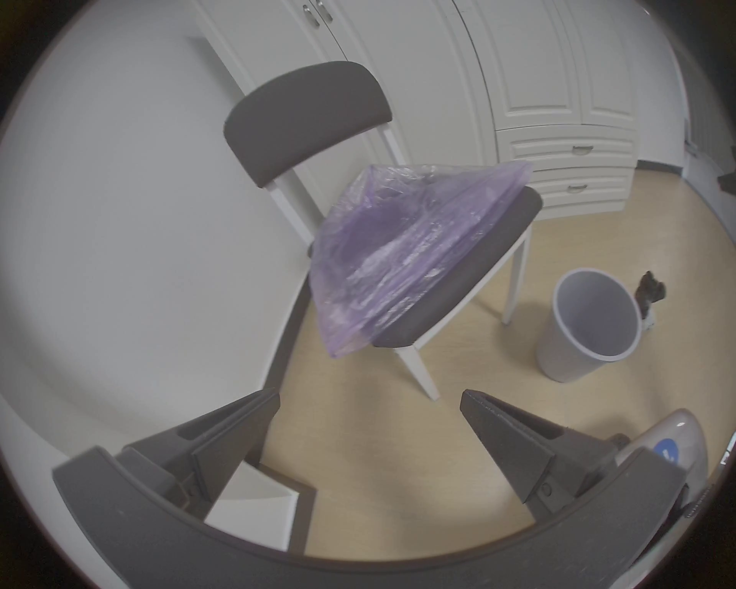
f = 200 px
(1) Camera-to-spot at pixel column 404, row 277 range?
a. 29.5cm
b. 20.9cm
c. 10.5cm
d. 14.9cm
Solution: b
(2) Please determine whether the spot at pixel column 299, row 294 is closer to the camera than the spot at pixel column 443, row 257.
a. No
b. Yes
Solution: a
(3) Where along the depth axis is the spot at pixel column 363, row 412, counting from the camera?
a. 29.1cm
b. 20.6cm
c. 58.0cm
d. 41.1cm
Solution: c
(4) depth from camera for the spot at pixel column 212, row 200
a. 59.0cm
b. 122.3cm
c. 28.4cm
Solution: a
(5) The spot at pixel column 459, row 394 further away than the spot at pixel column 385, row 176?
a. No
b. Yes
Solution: b
